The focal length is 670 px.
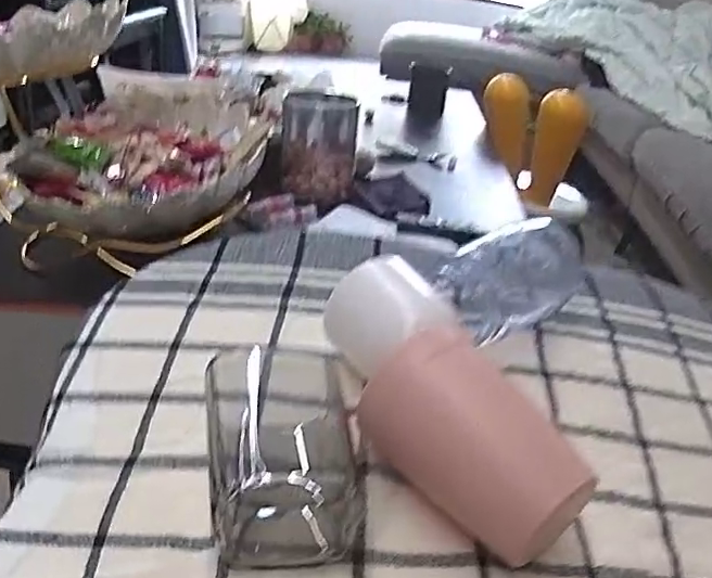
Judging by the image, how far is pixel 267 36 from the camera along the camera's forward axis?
452.0 centimetres

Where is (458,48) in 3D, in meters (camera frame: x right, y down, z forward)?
(0.408, -0.958, 2.483)

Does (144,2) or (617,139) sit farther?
(144,2)

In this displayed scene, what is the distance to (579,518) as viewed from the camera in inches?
12.69

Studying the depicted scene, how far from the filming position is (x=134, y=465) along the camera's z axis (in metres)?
0.32

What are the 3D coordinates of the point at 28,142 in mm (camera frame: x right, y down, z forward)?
(-359, -185, 685)

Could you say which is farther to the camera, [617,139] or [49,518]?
[617,139]

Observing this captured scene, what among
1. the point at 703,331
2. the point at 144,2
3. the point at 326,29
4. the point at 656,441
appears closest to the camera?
the point at 656,441

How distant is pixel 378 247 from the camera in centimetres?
56.2

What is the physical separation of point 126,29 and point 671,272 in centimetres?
226.5

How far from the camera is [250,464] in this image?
10.34 inches

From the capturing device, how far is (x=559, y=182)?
4.662 ft

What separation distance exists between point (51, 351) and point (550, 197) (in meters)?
1.12

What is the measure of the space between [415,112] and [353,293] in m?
1.14

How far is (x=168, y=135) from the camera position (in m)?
0.78

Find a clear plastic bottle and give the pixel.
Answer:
(508, 274)

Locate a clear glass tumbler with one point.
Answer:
[285,464]

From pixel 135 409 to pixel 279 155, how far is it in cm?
61.8

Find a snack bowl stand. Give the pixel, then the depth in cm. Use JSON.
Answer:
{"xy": [139, 161], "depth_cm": 70.5}

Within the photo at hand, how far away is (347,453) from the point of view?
11.11 inches
